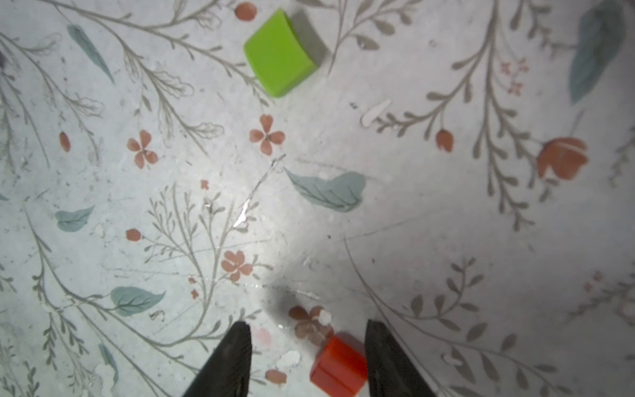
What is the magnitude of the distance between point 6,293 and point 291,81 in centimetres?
19.3

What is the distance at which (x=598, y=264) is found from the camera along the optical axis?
81 mm

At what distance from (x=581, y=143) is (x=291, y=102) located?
3.33 inches

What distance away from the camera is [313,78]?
8.7 centimetres

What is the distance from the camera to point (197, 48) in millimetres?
94

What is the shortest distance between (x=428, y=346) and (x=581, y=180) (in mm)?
66

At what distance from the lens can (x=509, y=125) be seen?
0.258 ft

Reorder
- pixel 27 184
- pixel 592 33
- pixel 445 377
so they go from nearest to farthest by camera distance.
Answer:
pixel 592 33 → pixel 445 377 → pixel 27 184

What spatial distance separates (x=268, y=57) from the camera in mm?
81

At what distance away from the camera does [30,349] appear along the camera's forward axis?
0.148 metres

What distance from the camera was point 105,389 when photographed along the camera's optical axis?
0.140 m

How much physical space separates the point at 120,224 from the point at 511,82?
153 millimetres

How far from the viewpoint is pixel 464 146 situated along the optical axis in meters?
0.082

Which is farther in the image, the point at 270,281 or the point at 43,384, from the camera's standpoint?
the point at 43,384

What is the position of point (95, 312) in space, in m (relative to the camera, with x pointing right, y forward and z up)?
(-0.110, 0.131, -0.052)

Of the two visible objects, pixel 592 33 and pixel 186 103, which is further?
pixel 186 103

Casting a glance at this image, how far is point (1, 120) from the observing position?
0.120 m

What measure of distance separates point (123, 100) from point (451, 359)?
0.153 meters

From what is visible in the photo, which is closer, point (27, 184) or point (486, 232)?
point (486, 232)

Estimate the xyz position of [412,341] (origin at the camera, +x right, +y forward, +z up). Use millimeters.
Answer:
(33, 98, -47)

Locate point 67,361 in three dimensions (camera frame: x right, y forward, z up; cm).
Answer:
(-13.5, 14.3, -8.2)

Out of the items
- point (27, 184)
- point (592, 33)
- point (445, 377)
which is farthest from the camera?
point (27, 184)

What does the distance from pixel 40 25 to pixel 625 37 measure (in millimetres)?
201
